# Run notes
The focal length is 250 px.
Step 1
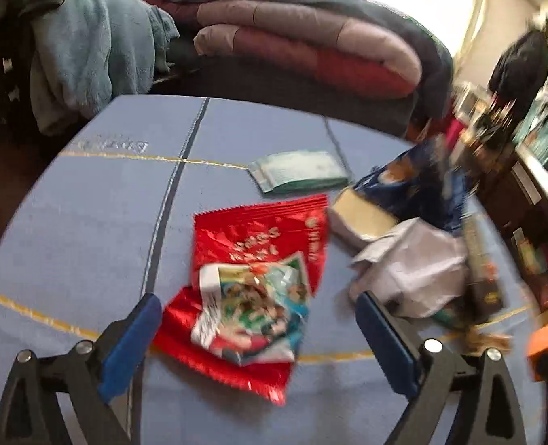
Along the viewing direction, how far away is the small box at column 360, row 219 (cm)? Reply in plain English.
In this image, the depth of the small box at column 360, row 219 is roughly 18.0 centimetres.

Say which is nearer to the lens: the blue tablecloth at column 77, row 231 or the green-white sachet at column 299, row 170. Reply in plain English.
Measured from the camera, the closer of the blue tablecloth at column 77, row 231 and the green-white sachet at column 299, row 170 is the blue tablecloth.

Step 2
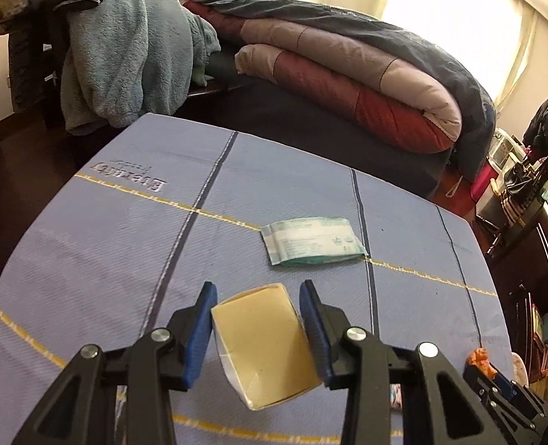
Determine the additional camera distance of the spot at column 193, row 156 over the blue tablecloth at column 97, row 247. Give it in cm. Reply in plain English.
The front-to-back separation from the blue tablecloth at column 97, row 247 back to the spot at column 193, row 156 is 10.3 centimetres.

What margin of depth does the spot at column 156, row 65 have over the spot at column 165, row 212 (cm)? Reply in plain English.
The depth of the spot at column 156, row 65 minus the depth of the spot at column 165, row 212 comes out to 17.6 centimetres.

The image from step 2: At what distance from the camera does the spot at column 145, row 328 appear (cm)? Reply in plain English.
The camera's distance to the spot at column 145, row 328 comes out to 13.3 centimetres.

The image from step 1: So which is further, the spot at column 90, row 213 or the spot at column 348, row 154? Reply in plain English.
Given the spot at column 90, row 213 and the spot at column 348, row 154, the farther one from the lens is the spot at column 348, row 154.

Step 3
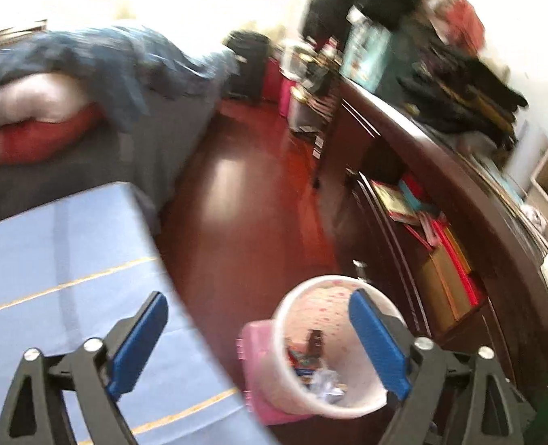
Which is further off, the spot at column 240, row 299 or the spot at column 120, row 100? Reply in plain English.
Of the pair the spot at column 240, row 299 and the spot at column 120, row 100, the one farther out is the spot at column 240, row 299.

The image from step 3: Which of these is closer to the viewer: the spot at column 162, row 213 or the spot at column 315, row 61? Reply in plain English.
Checking the spot at column 162, row 213 against the spot at column 315, row 61, the one with less depth is the spot at column 162, row 213.

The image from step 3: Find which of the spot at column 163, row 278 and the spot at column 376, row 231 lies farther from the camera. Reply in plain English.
Comparing the spot at column 376, row 231 and the spot at column 163, row 278, the more distant object is the spot at column 376, row 231.

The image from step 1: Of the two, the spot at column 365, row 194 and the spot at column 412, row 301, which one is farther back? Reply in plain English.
Of the spot at column 365, row 194 and the spot at column 412, row 301, the one farther from the camera is the spot at column 365, row 194.

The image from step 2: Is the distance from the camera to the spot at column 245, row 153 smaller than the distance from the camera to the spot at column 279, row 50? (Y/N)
Y

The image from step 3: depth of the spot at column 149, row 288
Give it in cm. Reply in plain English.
The range from the camera to the spot at column 149, row 288 is 21.5 centimetres.

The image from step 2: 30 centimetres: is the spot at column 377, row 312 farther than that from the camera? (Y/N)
N

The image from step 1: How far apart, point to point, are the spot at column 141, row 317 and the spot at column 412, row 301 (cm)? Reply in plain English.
The straight-line distance between the spot at column 141, row 317 and the spot at column 412, row 301 is 15.0 centimetres.

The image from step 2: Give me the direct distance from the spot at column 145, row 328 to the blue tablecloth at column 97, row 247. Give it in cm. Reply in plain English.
The estimated distance from the blue tablecloth at column 97, row 247 to the spot at column 145, row 328 is 7.7 centimetres.

